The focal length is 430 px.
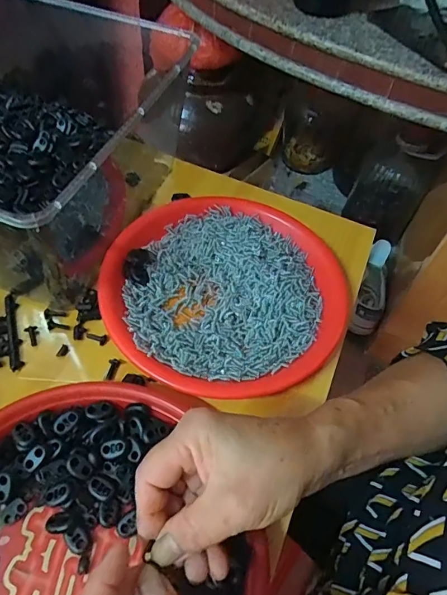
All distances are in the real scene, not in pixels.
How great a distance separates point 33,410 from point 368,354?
84.9 centimetres

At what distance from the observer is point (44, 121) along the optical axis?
18.20 inches

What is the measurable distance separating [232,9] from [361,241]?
0.396 metres

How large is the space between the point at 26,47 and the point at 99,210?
9.43 inches

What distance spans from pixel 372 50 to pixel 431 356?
46.0cm

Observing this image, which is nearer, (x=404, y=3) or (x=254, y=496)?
(x=254, y=496)

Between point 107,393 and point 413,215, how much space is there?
912 mm

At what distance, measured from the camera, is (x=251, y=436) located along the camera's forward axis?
0.767ft

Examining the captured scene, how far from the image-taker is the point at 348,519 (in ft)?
1.224

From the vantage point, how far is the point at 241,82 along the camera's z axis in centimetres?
99.5

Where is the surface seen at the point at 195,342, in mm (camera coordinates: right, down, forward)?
(-25, 40, 383)

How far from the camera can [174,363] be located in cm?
36.2

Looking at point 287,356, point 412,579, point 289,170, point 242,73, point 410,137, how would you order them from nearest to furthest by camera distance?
point 412,579, point 287,356, point 410,137, point 242,73, point 289,170

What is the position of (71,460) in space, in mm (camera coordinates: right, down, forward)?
(-109, 117, 310)

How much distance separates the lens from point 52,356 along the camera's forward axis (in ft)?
1.229

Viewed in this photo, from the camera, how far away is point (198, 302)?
0.416m

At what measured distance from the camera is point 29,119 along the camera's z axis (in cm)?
45.8

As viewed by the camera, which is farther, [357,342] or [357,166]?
[357,166]

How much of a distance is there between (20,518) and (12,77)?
48.7 centimetres

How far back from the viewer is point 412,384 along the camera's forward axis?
30.8 centimetres

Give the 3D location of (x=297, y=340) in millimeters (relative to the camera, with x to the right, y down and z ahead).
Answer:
(67, 39, 389)

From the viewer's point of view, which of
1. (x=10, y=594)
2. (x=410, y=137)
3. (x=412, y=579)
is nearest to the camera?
(x=412, y=579)

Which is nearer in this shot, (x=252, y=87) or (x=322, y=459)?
(x=322, y=459)
